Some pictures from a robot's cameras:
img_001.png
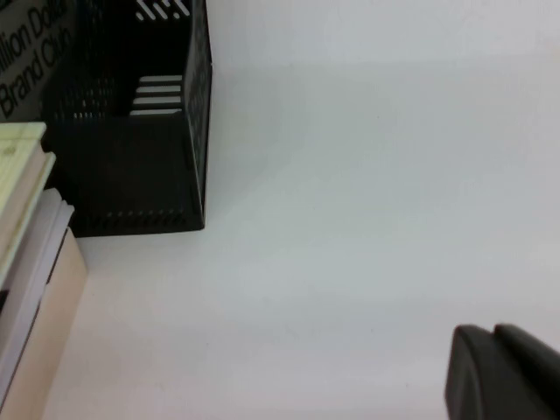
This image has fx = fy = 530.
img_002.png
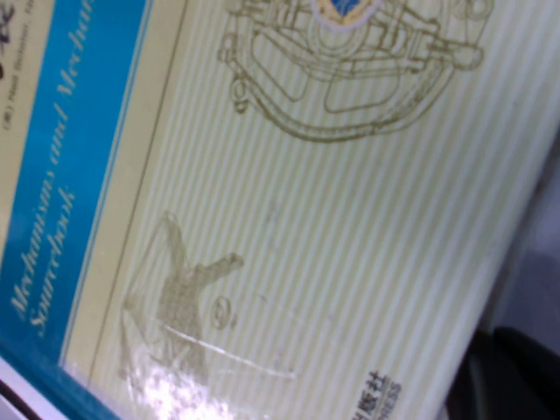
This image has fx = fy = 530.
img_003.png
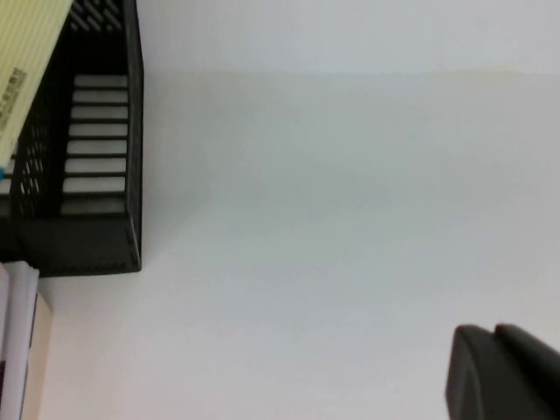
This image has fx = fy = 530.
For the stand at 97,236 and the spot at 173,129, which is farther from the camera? The farther one is the spot at 173,129.
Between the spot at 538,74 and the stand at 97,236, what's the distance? About 56.9 cm apart.
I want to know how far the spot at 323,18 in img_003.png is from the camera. The spot at 323,18 in img_003.png sits about 57.1 cm away.
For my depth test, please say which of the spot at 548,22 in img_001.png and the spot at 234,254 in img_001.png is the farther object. My answer is the spot at 548,22 in img_001.png.
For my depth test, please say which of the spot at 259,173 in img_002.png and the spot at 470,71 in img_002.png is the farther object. The spot at 259,173 in img_002.png is the farther one.
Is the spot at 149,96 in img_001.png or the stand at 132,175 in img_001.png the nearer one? The closer one is the stand at 132,175 in img_001.png.
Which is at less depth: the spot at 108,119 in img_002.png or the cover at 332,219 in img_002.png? Pretty sure it's the cover at 332,219 in img_002.png.
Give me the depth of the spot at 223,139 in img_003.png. Close to 56.2 cm.
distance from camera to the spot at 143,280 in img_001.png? It's 33.4 cm away.
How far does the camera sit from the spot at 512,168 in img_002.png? Maybe 9.8 cm.
